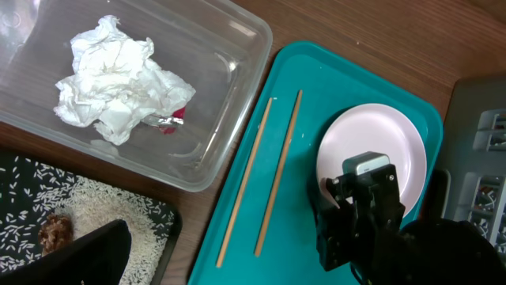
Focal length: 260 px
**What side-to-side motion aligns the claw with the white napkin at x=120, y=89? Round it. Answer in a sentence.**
With respect to the gripper tips, the lateral displacement of the white napkin is 14 centimetres left.

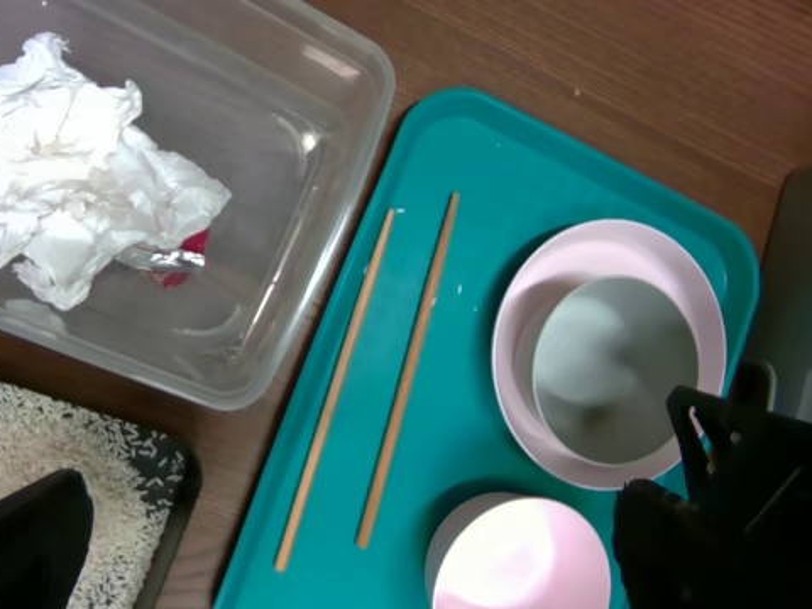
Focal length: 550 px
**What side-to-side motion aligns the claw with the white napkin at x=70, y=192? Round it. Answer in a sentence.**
With respect to the gripper tips, the lateral displacement of the white napkin is 14 centimetres left.

